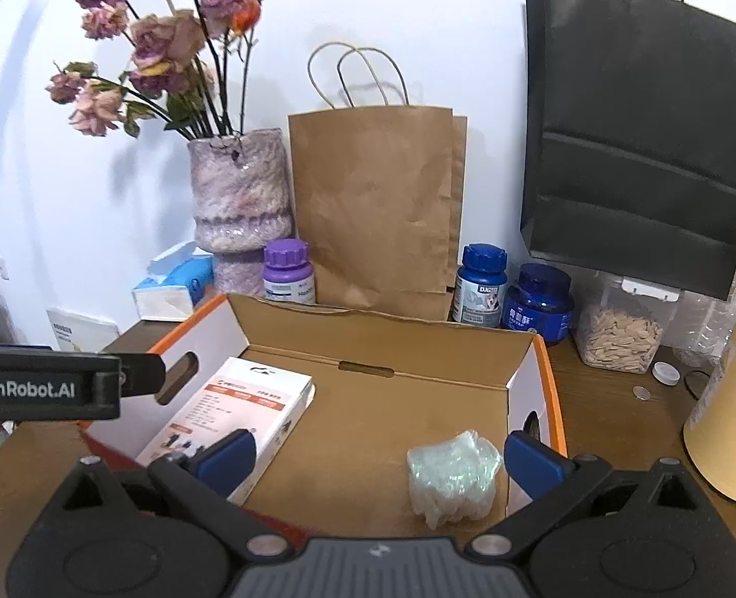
camera to the surface at [89, 434] distance pls
No need to be exact.

roughly 8 inches

Checking: how far is the surface at [384, 184] from the surface at [264, 452]? No need to be exact.

roughly 12 inches

Which lies at the greater depth: the surface at [674, 367] or the surface at [264, 452]?

the surface at [674, 367]

